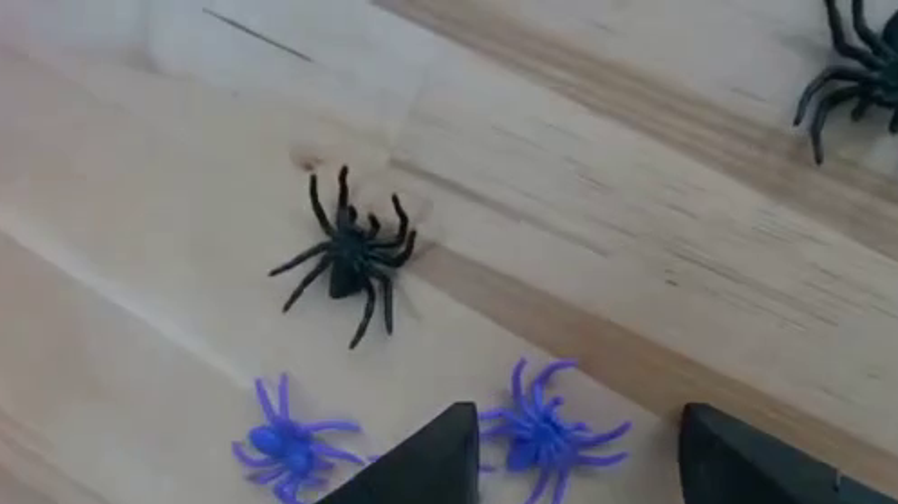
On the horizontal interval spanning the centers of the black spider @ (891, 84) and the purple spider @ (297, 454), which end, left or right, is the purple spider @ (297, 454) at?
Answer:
Left
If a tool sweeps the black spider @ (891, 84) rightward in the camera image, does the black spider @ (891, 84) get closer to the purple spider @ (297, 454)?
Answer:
No
